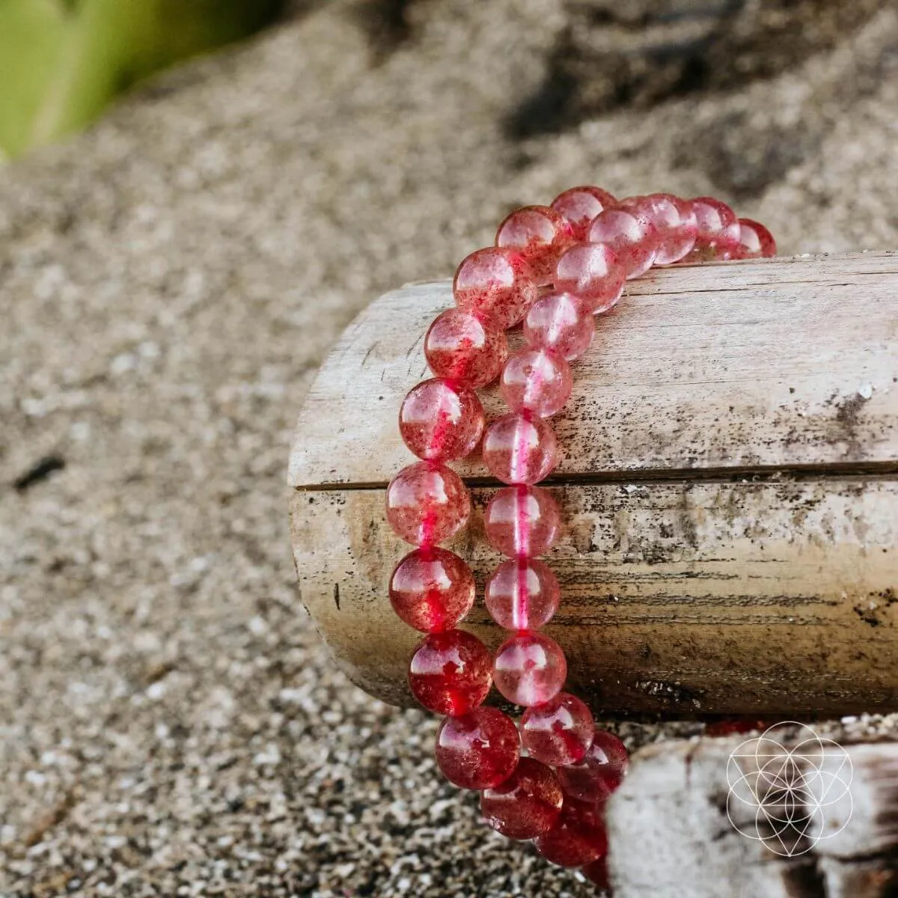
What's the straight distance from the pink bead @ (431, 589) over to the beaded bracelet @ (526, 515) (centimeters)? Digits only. 1.1
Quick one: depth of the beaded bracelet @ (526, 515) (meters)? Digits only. 0.150
